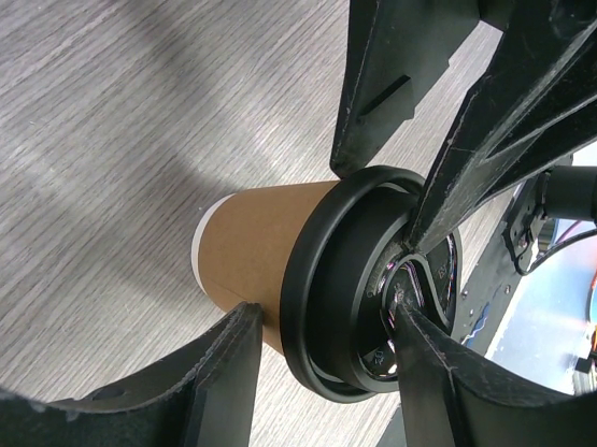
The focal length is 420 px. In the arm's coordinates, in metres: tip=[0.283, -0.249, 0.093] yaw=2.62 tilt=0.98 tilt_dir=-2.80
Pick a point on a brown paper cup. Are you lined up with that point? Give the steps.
Brown paper cup: at (245, 235)
Spot straight below the gripper: (325, 311)
Offset right in the image ≈ -0.007 m
Offset up in the image ≈ 0.024 m
Image right, in the arm's axes = (cos(yaw), sin(yaw)) = (cos(2.62), sin(2.62)) = (-0.867, 0.498)
Image up, in the arm's axes = (-sin(yaw), cos(yaw)) = (-0.498, -0.867)
Move = offset right * image right + offset up * image up = -0.007 * (-0.867, 0.498) + 0.024 * (-0.498, -0.867) = (-0.006, -0.024) m
New position = tip + move = (0.283, -0.249) + (-0.006, -0.024) = (0.277, -0.273) m
Length of the move = sqrt((-0.006)^2 + (-0.024)^2) = 0.025 m
Lined up (within 0.02 m)? 0.025 >= 0.02, so no
